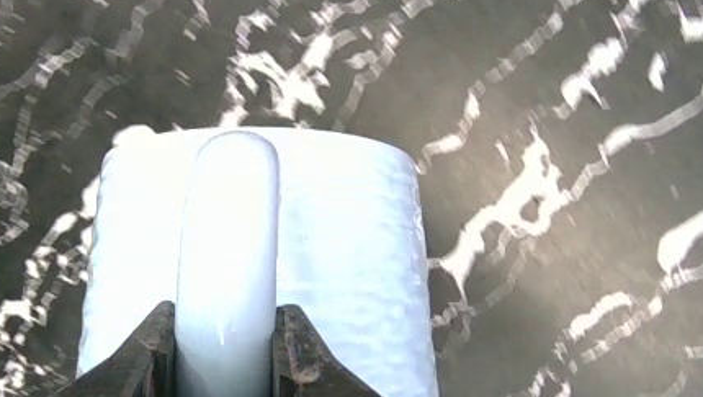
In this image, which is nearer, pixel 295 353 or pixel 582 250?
pixel 295 353

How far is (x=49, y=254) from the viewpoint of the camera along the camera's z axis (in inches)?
12.52

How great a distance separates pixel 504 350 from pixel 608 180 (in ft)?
0.25

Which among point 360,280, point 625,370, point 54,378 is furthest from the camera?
point 54,378

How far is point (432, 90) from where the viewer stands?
0.30 metres

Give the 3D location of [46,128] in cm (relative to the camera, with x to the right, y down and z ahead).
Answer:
(-14.4, -3.3, 32.2)

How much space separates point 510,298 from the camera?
0.942 ft

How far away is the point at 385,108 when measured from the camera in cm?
29.8

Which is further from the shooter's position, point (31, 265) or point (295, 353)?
point (31, 265)

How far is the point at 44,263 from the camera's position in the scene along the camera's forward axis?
1.044 feet

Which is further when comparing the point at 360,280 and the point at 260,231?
the point at 360,280

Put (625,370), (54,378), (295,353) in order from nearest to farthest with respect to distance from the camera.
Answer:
(295,353) < (625,370) < (54,378)

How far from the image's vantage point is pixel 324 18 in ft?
1.00

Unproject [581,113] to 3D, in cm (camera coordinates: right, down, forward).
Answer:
(8.7, -3.2, 28.7)

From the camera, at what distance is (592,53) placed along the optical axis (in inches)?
11.34

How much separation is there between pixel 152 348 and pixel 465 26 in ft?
0.73

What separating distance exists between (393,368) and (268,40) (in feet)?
0.62

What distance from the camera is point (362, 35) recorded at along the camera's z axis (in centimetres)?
30.2

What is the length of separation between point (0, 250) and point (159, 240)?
0.665ft

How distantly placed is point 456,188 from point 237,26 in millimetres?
117

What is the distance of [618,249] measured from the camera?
0.28 metres

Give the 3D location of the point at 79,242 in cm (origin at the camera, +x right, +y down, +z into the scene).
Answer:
(-12.7, 2.0, 31.6)

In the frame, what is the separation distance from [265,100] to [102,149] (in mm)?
80
